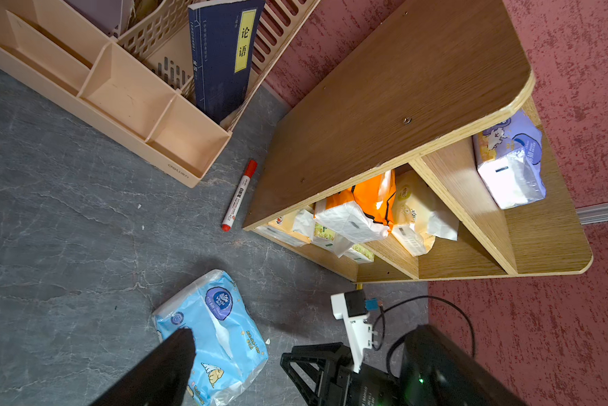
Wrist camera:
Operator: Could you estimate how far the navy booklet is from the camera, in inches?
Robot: 12.4 in.
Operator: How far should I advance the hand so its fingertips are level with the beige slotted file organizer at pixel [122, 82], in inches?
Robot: 11.6 in.
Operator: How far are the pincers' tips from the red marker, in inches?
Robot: 13.6 in.
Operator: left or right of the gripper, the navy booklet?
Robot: Left.
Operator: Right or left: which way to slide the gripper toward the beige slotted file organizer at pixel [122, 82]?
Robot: Left.
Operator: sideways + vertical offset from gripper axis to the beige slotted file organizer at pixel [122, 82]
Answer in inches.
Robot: Left by 9.9 in, up by 3.3 in.
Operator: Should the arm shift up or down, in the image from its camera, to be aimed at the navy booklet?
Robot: Up.
